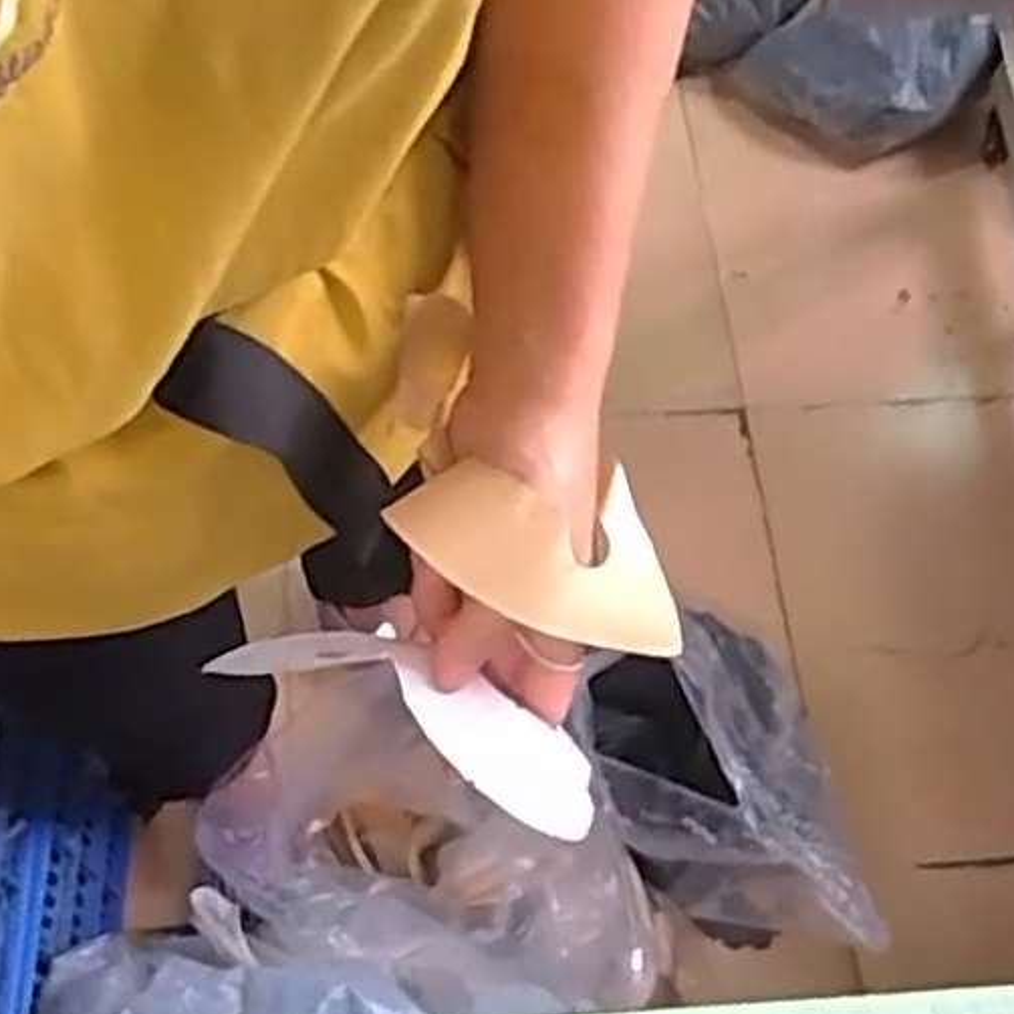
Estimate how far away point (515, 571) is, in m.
0.409
